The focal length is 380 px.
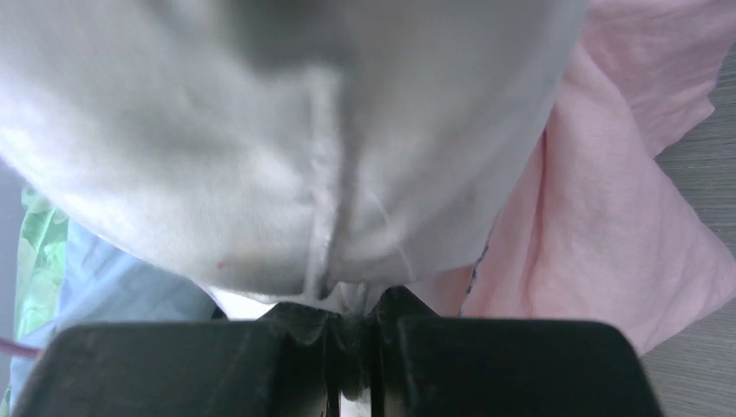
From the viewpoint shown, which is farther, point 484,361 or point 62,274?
point 62,274

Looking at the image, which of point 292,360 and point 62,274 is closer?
point 292,360

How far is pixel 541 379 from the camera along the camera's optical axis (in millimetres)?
31

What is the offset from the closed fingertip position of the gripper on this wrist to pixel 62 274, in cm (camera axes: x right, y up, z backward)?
(-31.3, -4.6, -24.1)

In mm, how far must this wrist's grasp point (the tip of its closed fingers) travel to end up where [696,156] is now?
307

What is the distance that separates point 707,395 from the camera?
0.273 metres

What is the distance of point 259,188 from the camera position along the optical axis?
81 millimetres

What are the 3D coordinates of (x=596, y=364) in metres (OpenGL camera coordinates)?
(0.020, -0.013, -0.032)

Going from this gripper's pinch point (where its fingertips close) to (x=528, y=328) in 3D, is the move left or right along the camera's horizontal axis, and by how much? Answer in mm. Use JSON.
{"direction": "right", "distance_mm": 18}

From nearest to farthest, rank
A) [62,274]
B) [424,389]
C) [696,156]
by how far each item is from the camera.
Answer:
[424,389], [696,156], [62,274]

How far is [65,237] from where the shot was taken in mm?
395

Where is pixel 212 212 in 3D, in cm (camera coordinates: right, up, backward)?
(-3.4, 0.0, -8.3)

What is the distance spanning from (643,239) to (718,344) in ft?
0.536

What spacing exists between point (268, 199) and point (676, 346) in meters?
0.347

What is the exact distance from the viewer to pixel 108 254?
397 mm

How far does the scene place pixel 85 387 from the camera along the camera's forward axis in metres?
0.031

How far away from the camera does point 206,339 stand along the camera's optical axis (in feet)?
0.111

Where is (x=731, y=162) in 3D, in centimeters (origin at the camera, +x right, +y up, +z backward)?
(27.8, 3.9, -28.1)

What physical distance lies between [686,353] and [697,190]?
12.5 centimetres

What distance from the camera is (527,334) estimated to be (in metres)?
0.034

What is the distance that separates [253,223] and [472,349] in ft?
0.202

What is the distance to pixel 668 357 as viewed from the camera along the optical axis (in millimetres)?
287

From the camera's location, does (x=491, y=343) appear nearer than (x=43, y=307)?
Yes

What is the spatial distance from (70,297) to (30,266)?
0.259 ft

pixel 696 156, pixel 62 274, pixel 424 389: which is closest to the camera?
pixel 424 389

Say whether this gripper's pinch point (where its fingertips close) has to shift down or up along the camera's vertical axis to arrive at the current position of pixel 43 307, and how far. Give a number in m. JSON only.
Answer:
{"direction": "down", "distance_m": 0.082}

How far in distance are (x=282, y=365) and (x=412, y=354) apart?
12mm
